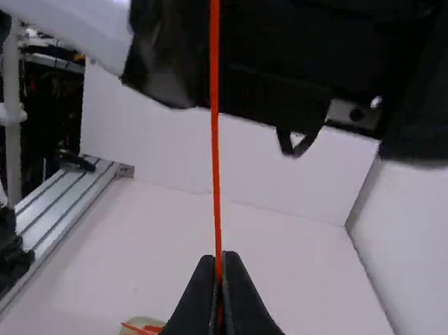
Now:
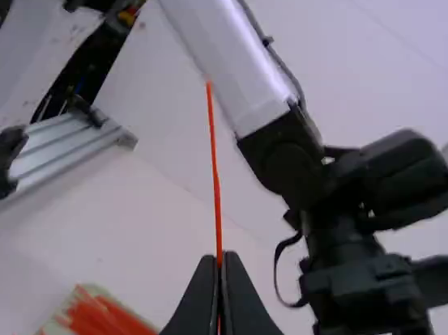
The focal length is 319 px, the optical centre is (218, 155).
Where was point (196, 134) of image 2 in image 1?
[184, 140]
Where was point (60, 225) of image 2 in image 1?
[89, 274]
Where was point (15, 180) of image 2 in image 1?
[31, 251]
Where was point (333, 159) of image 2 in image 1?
moved
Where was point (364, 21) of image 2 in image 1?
out of view
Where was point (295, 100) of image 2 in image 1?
moved
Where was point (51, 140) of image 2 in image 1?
[53, 200]
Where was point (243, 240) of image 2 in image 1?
[268, 220]
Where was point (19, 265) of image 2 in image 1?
[64, 326]
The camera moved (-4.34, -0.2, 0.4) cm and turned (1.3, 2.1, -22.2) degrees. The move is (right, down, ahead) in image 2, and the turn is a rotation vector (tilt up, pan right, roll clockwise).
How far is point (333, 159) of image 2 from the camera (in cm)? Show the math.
In image 1: it moved, so can't triangulate
Depth by eye: about 26.9 cm
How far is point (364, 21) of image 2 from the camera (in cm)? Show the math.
In image 1: out of view, so can't triangulate
Depth by eye: about 67.1 cm
